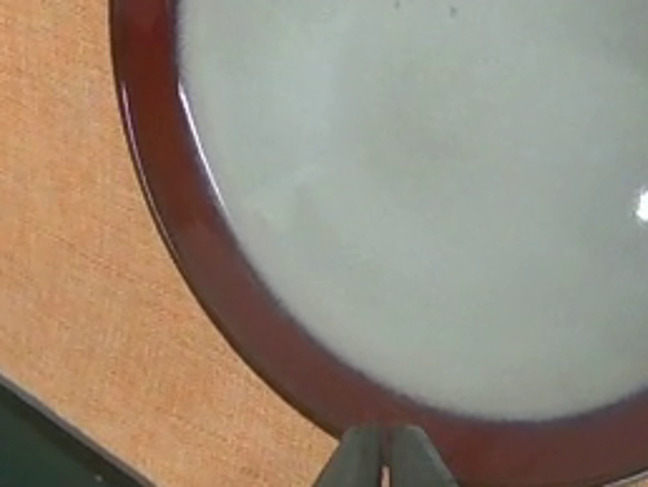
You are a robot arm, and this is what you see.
i need the depth for pixel (410, 156) 253 mm
Checking: how far is pixel (21, 56) from pixel (136, 131)? 78 mm
I'd like the distance from the camera to pixel (38, 154). 360 mm
How far back from the lens is pixel (136, 131)? 296 mm
Using depth, how far is pixel (159, 126) from pixel (639, 305)? 150 mm
